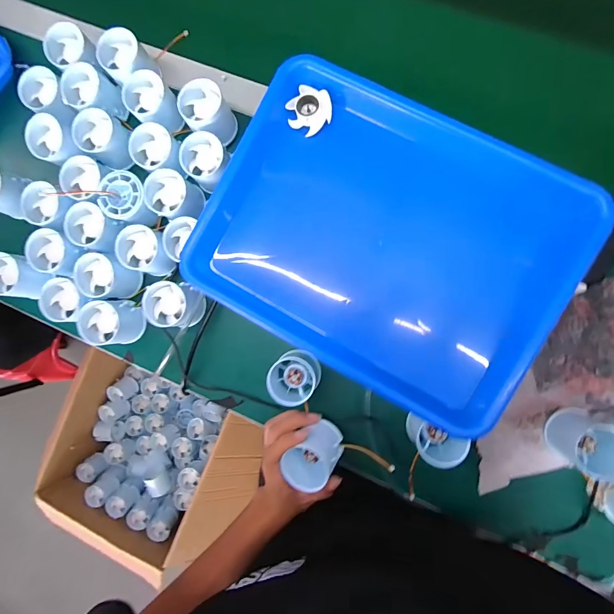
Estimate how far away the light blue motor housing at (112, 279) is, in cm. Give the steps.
Edge pixels: (73, 270), (141, 287)
True size ≈ 8.5 cm
Size in the image = √((141 − 73)² + (287 − 270)²) = 70 px
Focal length ≈ 340 px
Depth = focal length × true size / size in the image = 340 × 8.5 / 70 = 41.3 cm
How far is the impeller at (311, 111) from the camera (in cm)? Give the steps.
Edge pixels: (308, 85), (308, 138)
True size ≈ 5.3 cm
Size in the image = 138 − 85 = 53 px
Depth = focal length × true size / size in the image = 340 × 5.3 / 53 = 34.0 cm
